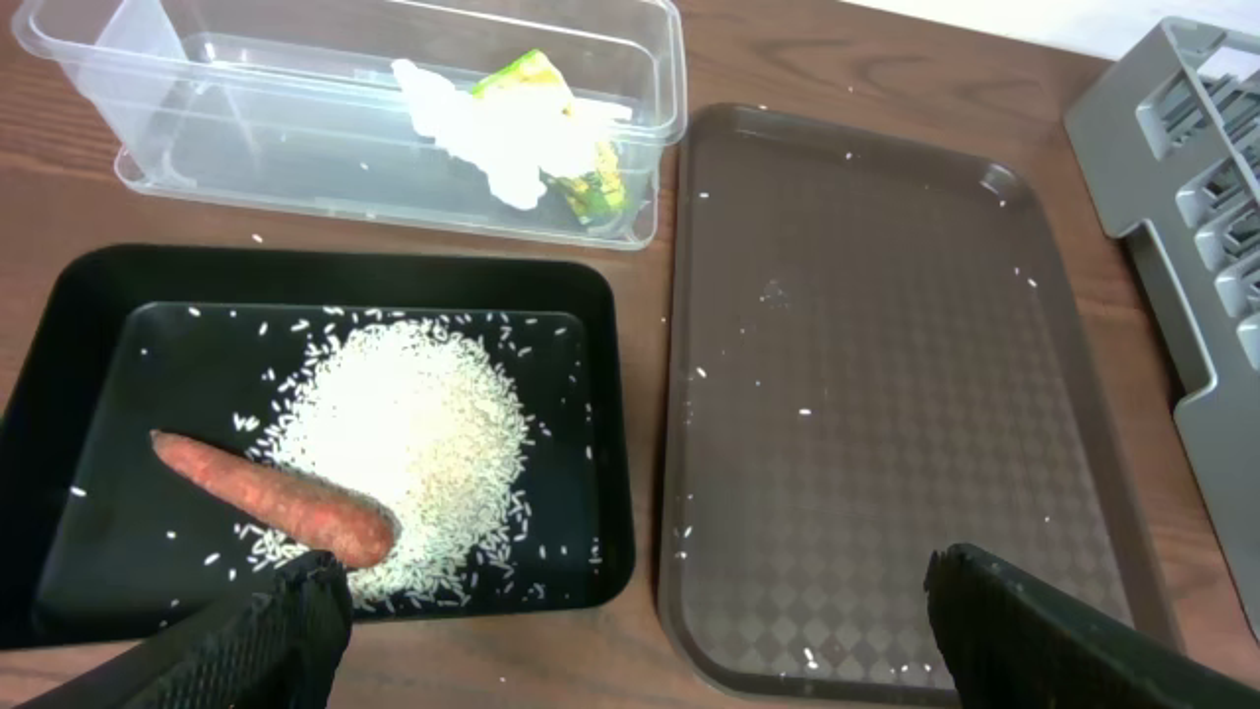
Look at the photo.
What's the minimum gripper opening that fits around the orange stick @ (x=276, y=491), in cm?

Roughly 2.5 cm.

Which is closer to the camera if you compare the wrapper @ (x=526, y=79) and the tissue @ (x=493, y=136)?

The tissue.

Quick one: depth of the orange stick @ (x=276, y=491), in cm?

Roughly 29.2 cm.

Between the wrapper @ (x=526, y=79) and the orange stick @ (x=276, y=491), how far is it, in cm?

Roughly 28.8 cm.

